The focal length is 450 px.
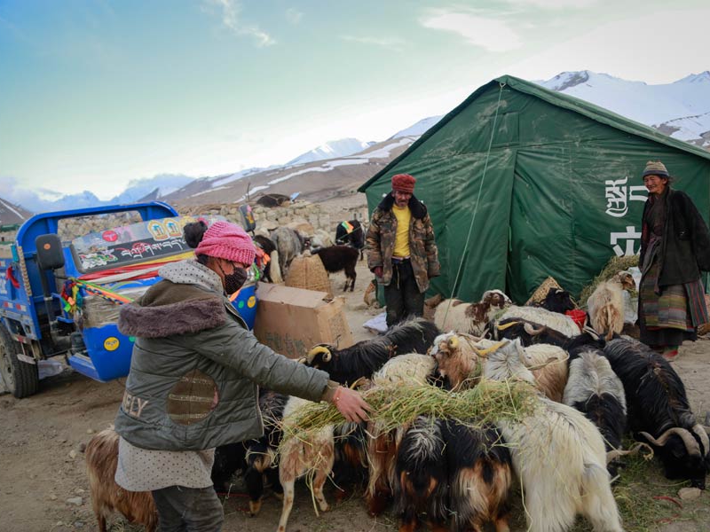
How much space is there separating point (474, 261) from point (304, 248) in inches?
255

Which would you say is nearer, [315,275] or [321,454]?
[321,454]

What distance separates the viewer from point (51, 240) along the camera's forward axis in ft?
15.0

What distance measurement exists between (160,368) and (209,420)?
1.08 feet

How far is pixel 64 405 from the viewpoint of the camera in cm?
583

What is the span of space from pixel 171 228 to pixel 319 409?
4.10m

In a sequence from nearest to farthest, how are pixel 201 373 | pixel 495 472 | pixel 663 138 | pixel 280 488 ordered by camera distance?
pixel 201 373 < pixel 495 472 < pixel 280 488 < pixel 663 138

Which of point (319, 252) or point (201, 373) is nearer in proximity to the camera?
point (201, 373)

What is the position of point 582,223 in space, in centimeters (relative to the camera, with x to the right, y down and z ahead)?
(338, -63, 658)

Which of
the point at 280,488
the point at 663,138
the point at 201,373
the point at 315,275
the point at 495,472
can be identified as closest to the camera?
the point at 201,373

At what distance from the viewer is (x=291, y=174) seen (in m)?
58.4

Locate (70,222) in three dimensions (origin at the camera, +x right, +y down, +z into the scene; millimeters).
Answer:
(-17466, -2654, 28465)

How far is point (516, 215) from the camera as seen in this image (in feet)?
23.6

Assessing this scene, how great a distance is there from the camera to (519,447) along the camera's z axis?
104 inches

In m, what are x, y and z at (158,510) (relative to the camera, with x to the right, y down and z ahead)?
(-0.96, 1.20, 2.26)

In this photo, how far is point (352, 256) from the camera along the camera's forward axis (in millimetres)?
11330

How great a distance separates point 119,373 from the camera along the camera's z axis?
4581mm

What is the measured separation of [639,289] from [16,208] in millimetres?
43214

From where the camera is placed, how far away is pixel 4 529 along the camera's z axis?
3.49m

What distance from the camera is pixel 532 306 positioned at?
20.6ft

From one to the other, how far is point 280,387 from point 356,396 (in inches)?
14.5

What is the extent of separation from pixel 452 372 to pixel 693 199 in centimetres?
448

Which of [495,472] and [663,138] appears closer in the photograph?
[495,472]
